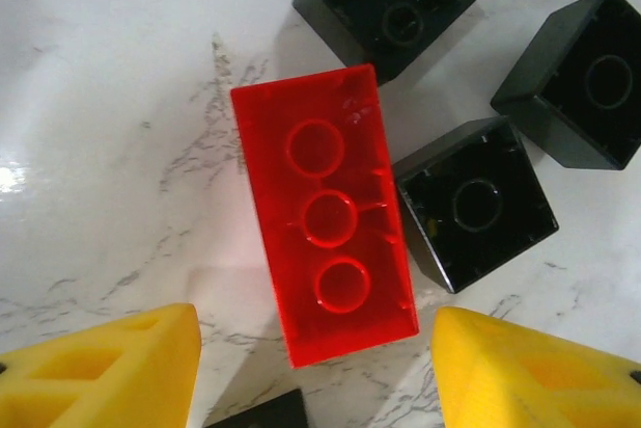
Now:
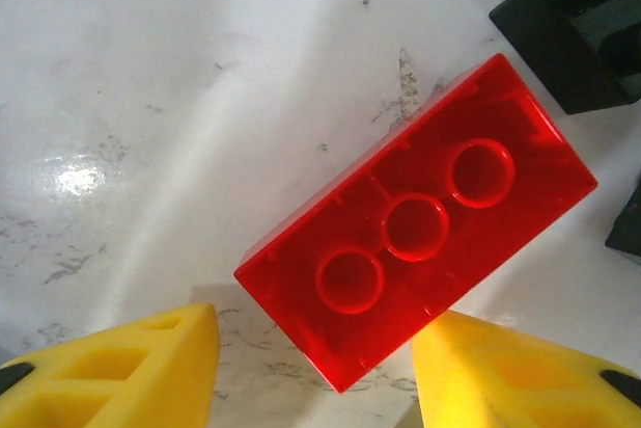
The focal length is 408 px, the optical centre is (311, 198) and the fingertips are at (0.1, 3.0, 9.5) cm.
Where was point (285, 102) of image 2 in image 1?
[105, 83]
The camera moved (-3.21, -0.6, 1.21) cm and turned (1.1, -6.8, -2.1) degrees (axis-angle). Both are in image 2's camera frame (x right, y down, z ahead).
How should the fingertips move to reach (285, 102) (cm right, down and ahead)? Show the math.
In image 1: (105, 83)
Lens distortion: small
Corrected for the turn = (105, 83) rotated by (-1.1, 6.8, 2.1) degrees = (167, 91)
Shift in x = 167 − 285 = -118 px
Pixels from centre = 167 − 311 = -144 px
Depth = (focal length × move right − pixels from centre × move ahead) ÷ shift = (408 × (-3.21) − (-144) × 1.21) ÷ (-118) = (-1309.68 − (-174.24)) ÷ (-118) = -1135.44 ÷ (-118) = 9.6 cm
Right of the camera = (x − centre x) × depth ÷ focal length = (285 − 311) × 9.6 ÷ 408 = -0.6 cm
Down from the camera = (y − centre y) × depth ÷ focal length = (102 − 198) × 9.6 ÷ 408 = -2.3 cm
From the fingertips = (right, down, depth) − fingertips = (-0.6, -2.3, 9.6) − (0.1, 3.0, 9.5) = (-0.7, -5.3, 0.1) cm
Would closing now pinch that exact spot? no
